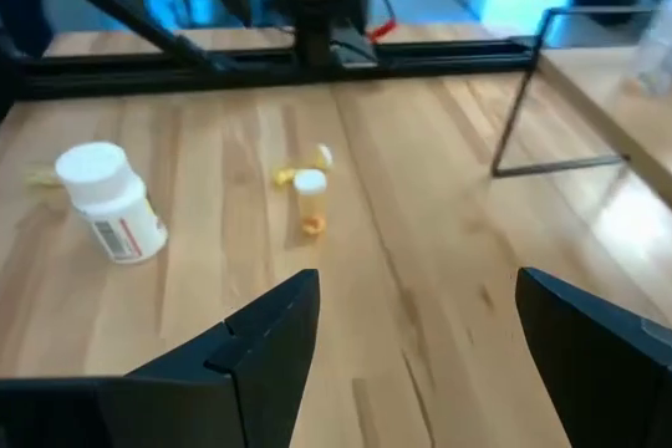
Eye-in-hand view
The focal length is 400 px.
Which side of the jaws is the small yellow vial on in the picture, left or right? Answer: Left.
Is a 430mm forward movement of the gripper going to overshoot the small yellow vial with the fingertips? Answer: Yes.
In terms of horizontal position, does the white ribbed cap at (97, 174) sit left of the gripper? Answer: Yes.
Would the fingertips undershoot the level of the white ribbed cap at (97, 174) were the gripper moved 86mm forward along its axis? Answer: Yes.
